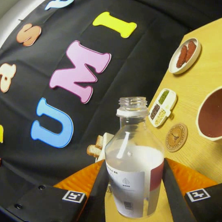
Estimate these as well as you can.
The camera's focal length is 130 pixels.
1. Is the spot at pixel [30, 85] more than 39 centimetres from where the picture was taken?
yep
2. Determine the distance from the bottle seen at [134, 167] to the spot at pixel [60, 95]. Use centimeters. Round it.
Approximately 74 centimetres.
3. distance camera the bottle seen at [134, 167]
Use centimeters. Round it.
Around 10 centimetres.
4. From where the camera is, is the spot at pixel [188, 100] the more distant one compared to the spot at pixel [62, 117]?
nope
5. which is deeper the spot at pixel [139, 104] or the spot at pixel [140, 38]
That's the spot at pixel [140, 38].
